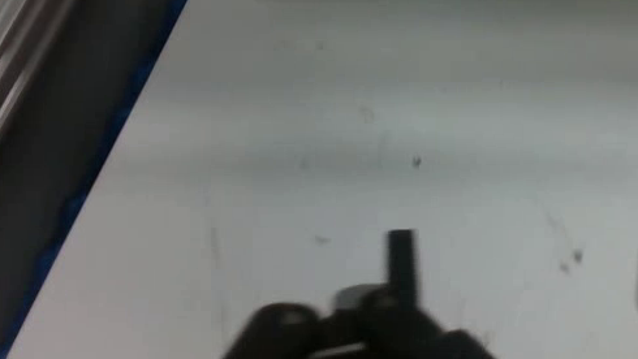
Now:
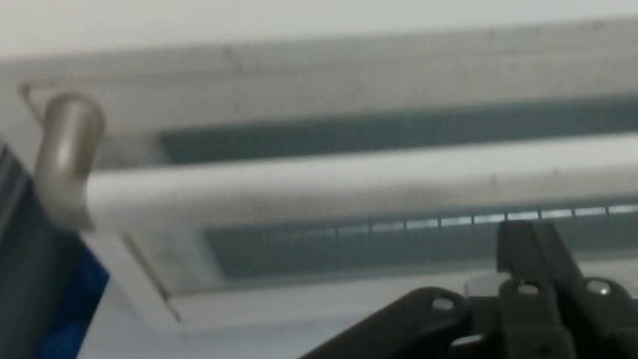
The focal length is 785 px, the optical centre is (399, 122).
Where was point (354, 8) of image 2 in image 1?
out of view
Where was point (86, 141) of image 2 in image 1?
out of view
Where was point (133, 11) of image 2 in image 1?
out of view
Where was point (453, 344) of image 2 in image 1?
moved
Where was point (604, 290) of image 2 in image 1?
on the gripper
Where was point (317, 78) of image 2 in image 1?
out of view
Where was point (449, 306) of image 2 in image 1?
on the gripper
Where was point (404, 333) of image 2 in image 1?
on the gripper
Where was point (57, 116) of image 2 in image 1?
out of view
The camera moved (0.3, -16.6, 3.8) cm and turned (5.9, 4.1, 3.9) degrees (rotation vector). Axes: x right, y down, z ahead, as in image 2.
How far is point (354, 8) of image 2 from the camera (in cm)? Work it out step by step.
Same point in image 1: out of view, so can't triangulate
Depth ≈ 28.5 cm
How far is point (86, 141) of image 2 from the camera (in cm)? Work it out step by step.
Same point in image 1: out of view, so can't triangulate
Depth ≈ 28.6 cm
